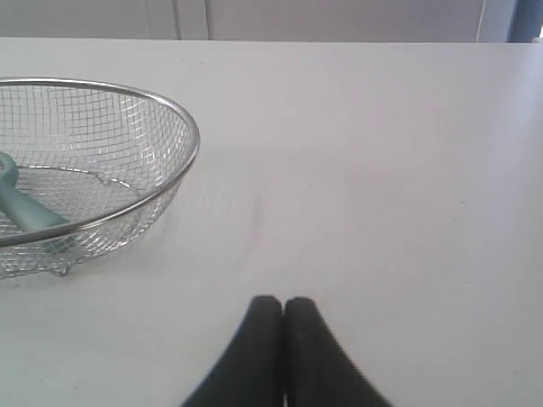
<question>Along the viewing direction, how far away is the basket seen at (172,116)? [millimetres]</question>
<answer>approximately 410 millimetres</answer>
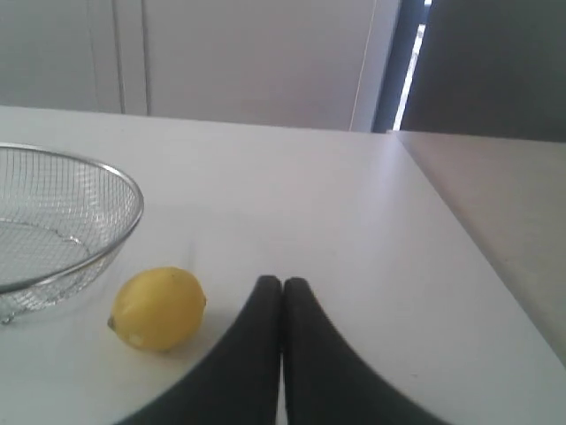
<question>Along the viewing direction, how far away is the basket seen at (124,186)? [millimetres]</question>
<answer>approximately 395 millimetres</answer>
